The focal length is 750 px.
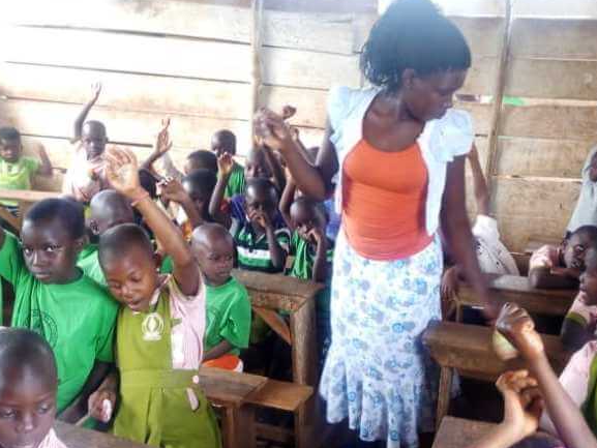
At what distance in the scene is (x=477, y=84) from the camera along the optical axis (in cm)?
582

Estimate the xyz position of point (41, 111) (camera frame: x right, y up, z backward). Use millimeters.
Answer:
(-2363, 1035, -6971)

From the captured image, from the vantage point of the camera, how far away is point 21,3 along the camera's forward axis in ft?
22.3

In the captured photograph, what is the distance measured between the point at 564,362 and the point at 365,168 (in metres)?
0.89

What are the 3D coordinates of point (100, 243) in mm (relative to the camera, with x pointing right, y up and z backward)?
(-581, -59, -2212)

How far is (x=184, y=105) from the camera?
6.60 metres

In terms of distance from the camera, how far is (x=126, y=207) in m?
3.03

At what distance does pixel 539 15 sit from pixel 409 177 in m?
10.8

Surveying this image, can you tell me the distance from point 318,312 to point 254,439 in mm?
907

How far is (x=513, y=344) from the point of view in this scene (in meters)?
1.40

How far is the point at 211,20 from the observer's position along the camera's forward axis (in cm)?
637

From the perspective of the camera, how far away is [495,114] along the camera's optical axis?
5.77 meters

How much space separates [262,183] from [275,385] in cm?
129

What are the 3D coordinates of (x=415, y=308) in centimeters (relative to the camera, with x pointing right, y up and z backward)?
(40, -29, -259)

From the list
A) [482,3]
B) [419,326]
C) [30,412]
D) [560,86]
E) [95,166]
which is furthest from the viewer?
[482,3]

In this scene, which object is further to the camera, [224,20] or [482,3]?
[482,3]

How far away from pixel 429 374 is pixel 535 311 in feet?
2.21

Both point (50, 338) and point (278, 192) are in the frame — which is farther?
point (278, 192)

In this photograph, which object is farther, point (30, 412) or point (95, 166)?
point (95, 166)

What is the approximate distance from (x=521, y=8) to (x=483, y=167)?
700cm

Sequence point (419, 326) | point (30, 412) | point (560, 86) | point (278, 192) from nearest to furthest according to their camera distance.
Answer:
point (30, 412), point (419, 326), point (278, 192), point (560, 86)

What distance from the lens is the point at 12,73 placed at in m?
6.94

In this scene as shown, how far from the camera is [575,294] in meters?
3.11
